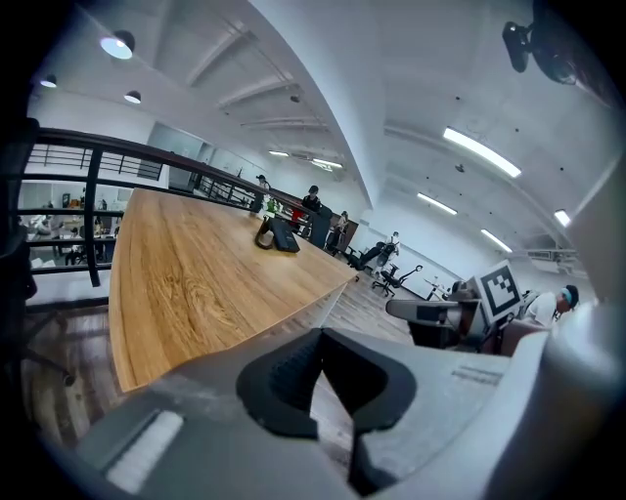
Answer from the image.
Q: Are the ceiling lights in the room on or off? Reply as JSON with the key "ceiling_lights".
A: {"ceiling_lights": "on"}
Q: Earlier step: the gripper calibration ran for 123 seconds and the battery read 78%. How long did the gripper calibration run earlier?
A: 123 seconds
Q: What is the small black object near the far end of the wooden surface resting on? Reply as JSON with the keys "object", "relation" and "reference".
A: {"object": "small black object", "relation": "on", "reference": "wooden table"}
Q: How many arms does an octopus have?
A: Eight
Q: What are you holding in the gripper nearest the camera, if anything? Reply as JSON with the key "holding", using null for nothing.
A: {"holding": null}
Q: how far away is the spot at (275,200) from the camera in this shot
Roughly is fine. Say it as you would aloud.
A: one hundred three centimetres
